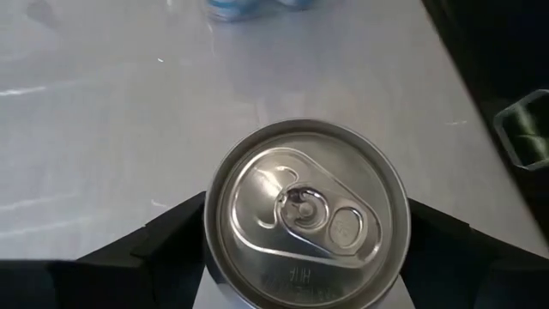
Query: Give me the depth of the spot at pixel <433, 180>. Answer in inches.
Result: 8.1
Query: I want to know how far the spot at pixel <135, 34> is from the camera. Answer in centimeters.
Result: 25.8
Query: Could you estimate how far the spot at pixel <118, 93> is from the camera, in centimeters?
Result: 23.6
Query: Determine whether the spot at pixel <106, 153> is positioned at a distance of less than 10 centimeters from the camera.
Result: No
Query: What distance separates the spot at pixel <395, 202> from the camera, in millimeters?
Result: 87
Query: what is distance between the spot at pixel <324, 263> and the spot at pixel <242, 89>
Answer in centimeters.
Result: 18.4
